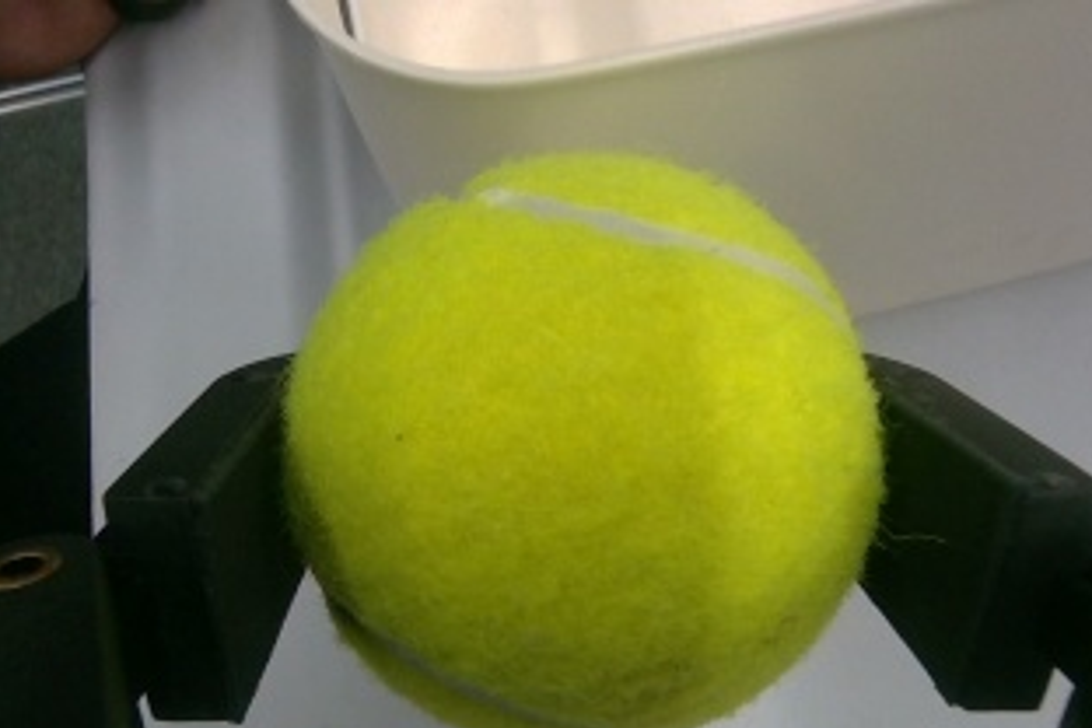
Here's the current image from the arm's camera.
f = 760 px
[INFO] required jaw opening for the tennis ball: 6 centimeters.
